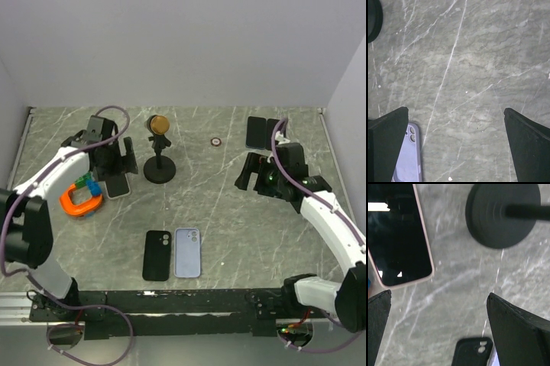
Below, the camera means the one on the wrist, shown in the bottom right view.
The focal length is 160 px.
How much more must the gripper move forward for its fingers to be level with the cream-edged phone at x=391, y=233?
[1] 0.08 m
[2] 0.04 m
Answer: 1
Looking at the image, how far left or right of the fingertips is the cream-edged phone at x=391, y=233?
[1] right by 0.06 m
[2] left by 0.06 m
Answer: 2
